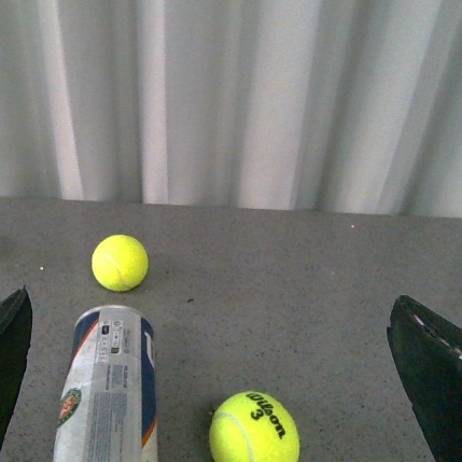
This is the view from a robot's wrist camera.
How far do I shift left or right to line up with the can @ [107, 421]? A rough figure will do.
5 cm to the left
Along the gripper's forward direction, how far do the fingertips have left to the can @ [107, 421]? A rough figure will do.
11 cm
Gripper vs the can @ [107, 421] in the camera picture: move up or move down to point straight at it?
down
